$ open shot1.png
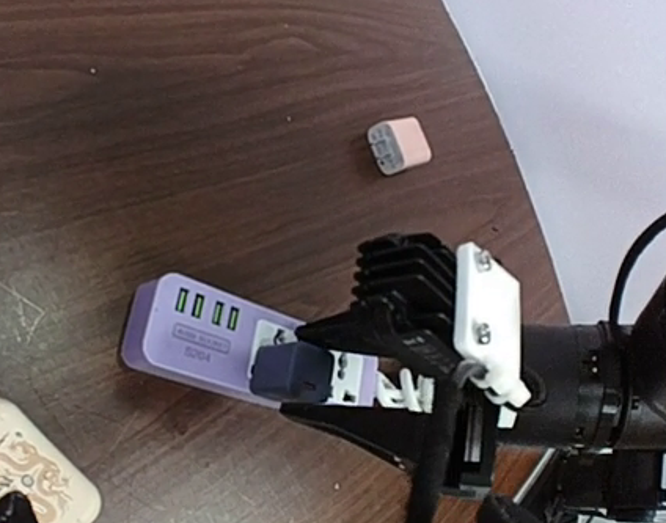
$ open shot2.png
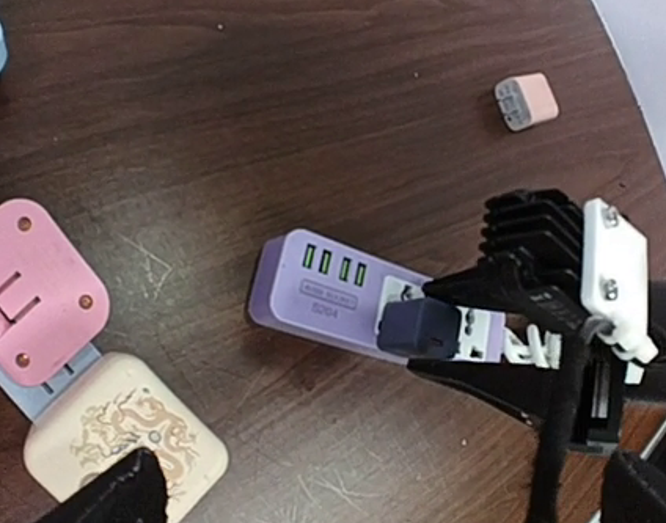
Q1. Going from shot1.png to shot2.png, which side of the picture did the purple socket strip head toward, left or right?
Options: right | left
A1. right

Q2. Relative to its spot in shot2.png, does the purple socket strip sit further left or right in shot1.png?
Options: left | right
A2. left

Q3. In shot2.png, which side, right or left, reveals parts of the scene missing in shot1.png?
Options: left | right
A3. left

